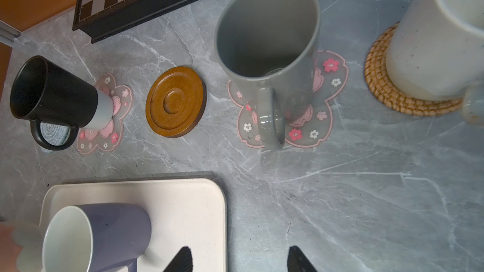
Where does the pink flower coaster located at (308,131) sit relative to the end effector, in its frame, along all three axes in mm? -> right by 88, up by 5, forward by 150
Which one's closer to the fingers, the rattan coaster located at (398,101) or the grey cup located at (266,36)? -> grey cup
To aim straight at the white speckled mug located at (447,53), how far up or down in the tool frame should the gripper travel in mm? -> up by 86
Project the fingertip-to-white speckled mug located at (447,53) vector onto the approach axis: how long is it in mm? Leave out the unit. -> 78
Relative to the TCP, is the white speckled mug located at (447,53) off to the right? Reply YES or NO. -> YES
